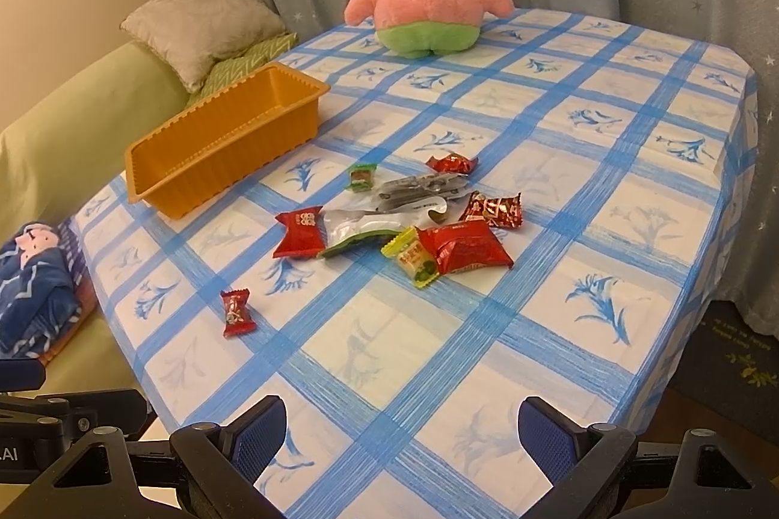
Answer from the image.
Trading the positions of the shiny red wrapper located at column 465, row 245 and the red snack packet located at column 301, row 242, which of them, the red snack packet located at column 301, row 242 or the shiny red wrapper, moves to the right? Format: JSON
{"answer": "the red snack packet"}
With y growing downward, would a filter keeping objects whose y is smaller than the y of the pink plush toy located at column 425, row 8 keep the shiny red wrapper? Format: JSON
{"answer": "no"}
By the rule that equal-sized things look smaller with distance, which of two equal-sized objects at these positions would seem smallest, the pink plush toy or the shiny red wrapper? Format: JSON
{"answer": "the pink plush toy"}
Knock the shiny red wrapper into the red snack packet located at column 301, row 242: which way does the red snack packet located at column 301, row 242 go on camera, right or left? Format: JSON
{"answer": "left"}
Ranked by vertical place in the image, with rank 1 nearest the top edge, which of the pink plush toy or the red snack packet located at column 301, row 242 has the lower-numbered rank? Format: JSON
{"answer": "the pink plush toy"}
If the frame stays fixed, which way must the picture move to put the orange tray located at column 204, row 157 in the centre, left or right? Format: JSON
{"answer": "right"}
